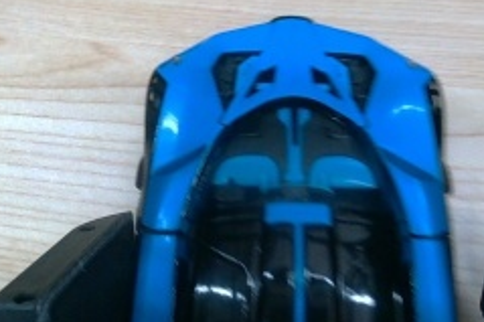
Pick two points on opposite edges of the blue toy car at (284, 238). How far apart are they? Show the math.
True span ≈ 5.3 cm
Opposite edges: (140, 238), (446, 238)
Apparent span = 446 - 140 = 306 px
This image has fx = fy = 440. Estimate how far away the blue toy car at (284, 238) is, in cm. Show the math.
Depth = focal length * true span / apparent span = 440 * 5.3 / 306 = 7.6 cm
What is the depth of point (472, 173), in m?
0.118
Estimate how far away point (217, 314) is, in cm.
7.3
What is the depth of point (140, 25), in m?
0.135
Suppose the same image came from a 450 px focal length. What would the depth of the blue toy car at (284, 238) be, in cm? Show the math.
Depth = focal length * true span / apparent span = 450 * 5.3 / 306 = 7.8 cm
